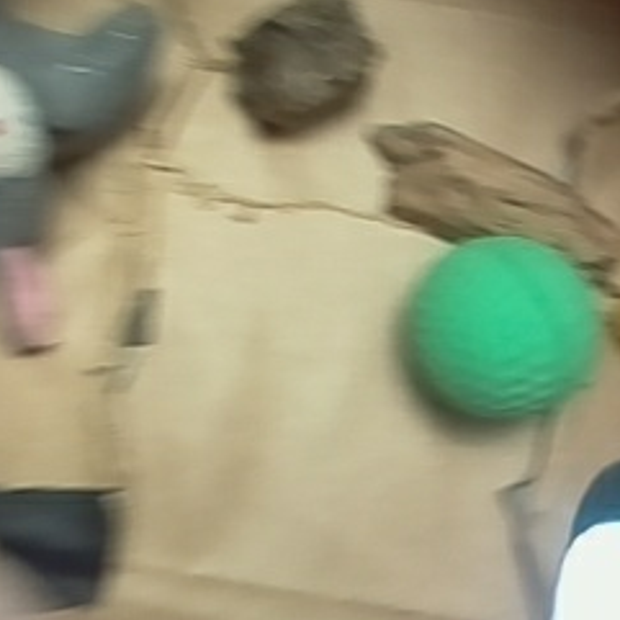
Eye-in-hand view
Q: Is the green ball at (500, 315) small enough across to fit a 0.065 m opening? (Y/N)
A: Y.
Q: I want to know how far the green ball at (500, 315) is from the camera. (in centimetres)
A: Around 17.8 cm.
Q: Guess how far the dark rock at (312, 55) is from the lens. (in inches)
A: Roughly 7.9 in from the viewpoint.
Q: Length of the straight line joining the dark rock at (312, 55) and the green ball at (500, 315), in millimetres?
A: approx 74 mm
